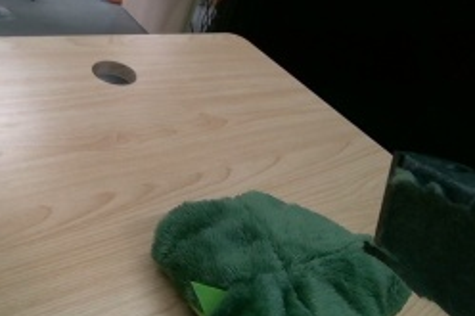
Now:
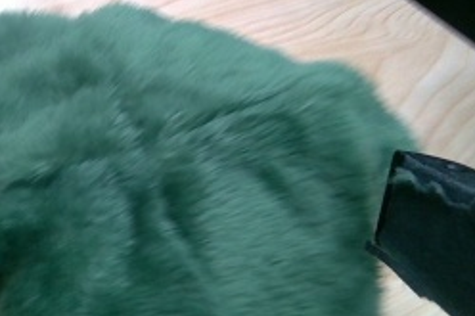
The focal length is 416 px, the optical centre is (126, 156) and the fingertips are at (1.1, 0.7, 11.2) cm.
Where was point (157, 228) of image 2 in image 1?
[295, 303]
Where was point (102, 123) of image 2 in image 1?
[268, 258]
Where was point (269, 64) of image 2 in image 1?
[335, 233]
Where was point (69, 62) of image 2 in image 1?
[248, 228]
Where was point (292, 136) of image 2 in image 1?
[348, 268]
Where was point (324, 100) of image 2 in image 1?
[361, 253]
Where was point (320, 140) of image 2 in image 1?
[361, 270]
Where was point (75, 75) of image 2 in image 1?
[251, 234]
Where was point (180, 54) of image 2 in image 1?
[294, 226]
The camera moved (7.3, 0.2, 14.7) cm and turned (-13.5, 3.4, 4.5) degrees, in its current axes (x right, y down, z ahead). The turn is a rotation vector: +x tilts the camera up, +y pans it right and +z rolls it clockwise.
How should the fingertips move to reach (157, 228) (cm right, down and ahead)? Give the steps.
Match in image 1: (295, 303)
Lens distortion: small
Without the rotation = (295, 303) rotated by (13.5, -3.4, -4.5) degrees = (266, 186)
Parallax in x = 266 - 157 = 109 px
Pixels from centre = 266 - 126 = 140 px
Depth = (focal length · move right - pixels from centre · move ahead) / parallax = (416 · 7.3 - 140 · 14.7) / 109 = (3036.8 - 2058) / 109 = 978.8 / 109 = 9.0 cm
Right of the camera = (x - centre x) · depth / focal length = (157 - 126) · 9.0 / 416 = 0.7 cm
Down from the camera = (y - centre y) · depth / focal length = (228 - 156) · 9.0 / 416 = 1.6 cm
From the fingertips = (right, down, depth) - fingertips = (0.7, 1.6, 9.0) - (1.1, 0.7, 11.2) = (-0.4, 0.9, -2.2) cm
Would closing now pinch that exact spot? yes
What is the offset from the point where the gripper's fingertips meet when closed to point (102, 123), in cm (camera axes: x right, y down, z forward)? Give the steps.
Match in image 1: (268, 258)
Lens distortion: small
Without the rotation = (268, 258) rotated by (13.5, -3.4, -4.5) degrees = (241, 147)
Parallax in x = 241 - 102 = 139 px
Pixels from centre = 241 - 126 = 115 px
Depth = (focal length · move right - pixels from centre · move ahead) / parallax = (416 · 7.3 - 115 · 14.7) / 139 = (3036.8 - 1690.5) / 139 = 1346.3 / 139 = 9.7 cm
Right of the camera = (x - centre x) · depth / focal length = (102 - 126) · 9.7 / 416 = -0.6 cm
Down from the camera = (y - centre y) · depth / focal length = (123 - 156) · 9.7 / 416 = -0.8 cm
From the fingertips = (right, down, depth) - fingertips = (-0.6, -0.8, 9.7) - (1.1, 0.7, 11.2) = (-1.7, -1.5, -1.5) cm
Would closing now pinch that exact spot? no
